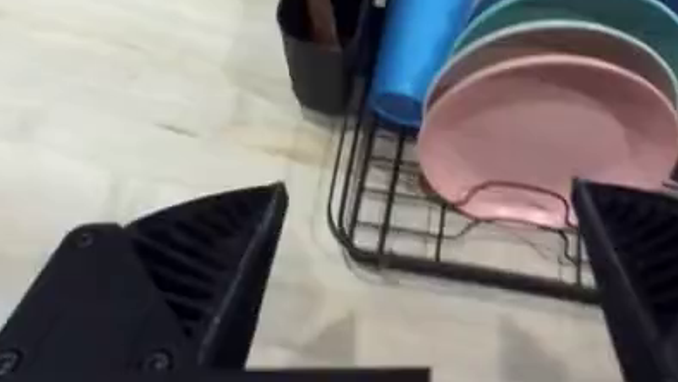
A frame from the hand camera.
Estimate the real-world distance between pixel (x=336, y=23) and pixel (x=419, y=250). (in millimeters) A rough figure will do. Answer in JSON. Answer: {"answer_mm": 184}
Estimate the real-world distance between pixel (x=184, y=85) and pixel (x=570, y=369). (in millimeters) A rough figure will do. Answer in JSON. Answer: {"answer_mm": 366}
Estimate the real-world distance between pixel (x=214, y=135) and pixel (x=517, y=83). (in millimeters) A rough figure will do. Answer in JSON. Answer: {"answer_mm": 239}
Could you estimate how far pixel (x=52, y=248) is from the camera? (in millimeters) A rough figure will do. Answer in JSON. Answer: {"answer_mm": 466}
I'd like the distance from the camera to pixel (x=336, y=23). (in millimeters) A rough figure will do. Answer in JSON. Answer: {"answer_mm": 476}
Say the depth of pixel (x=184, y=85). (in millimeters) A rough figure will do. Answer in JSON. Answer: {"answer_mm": 516}
